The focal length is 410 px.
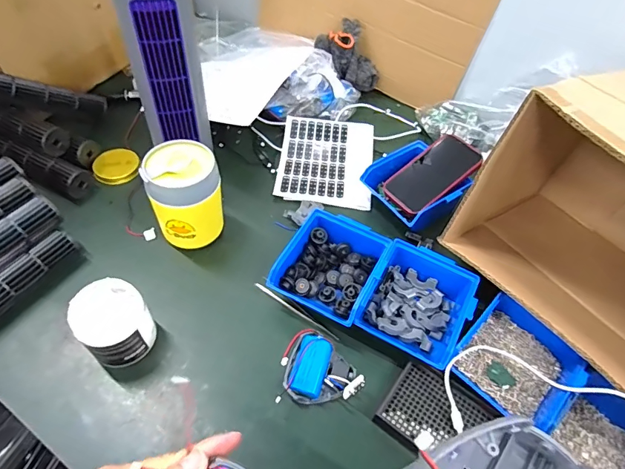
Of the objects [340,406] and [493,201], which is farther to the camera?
[493,201]

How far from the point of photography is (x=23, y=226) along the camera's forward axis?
20.65 inches

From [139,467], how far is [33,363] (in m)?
0.271

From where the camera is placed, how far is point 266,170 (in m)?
0.707

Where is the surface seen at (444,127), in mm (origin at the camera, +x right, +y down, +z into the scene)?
(245, -199, 769)

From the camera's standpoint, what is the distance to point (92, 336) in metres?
0.454

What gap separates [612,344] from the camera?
1.705 feet

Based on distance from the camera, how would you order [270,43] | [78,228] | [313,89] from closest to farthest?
1. [78,228]
2. [313,89]
3. [270,43]

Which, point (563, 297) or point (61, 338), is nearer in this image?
point (61, 338)

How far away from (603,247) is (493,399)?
346 millimetres

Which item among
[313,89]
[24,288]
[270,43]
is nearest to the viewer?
[24,288]

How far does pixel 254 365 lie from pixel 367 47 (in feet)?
2.191

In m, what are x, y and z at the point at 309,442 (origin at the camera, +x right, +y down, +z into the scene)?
(-0.004, 0.226, 0.451)

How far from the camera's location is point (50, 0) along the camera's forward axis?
2.236 ft

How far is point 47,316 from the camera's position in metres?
0.517

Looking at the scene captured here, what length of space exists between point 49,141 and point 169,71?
246 mm

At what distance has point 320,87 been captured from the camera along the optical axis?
0.770m

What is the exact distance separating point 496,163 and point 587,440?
1.069 ft

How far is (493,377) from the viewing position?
49.0 cm

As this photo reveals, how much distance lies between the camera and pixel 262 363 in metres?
0.502

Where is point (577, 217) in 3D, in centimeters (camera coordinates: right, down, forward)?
(42.7, -2.7, 66.7)

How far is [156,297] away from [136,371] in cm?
9.4

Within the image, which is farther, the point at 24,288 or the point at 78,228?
the point at 78,228
